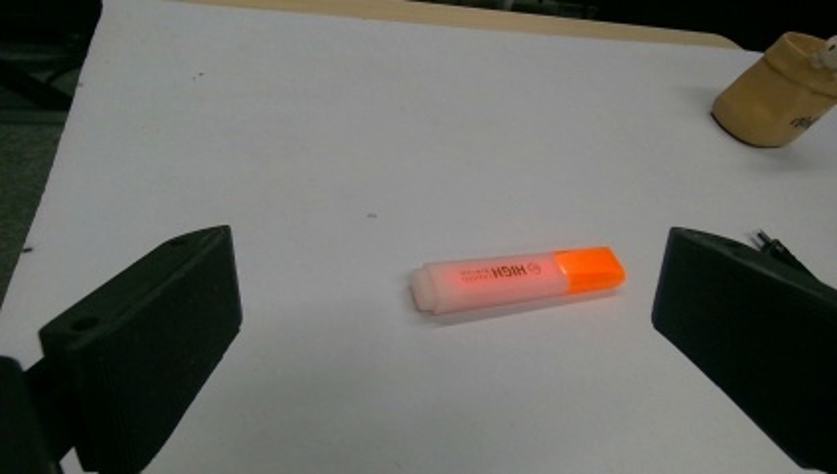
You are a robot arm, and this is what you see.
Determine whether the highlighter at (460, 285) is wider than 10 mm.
yes
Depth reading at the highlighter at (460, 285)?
204 mm
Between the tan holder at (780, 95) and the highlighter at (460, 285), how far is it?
361 mm
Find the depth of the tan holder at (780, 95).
364 mm
